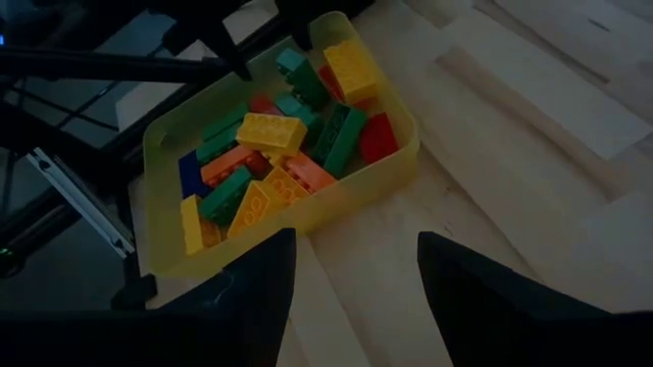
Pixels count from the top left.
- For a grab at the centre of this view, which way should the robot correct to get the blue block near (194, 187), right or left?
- Left.
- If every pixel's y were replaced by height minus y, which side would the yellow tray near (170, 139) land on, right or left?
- Left.
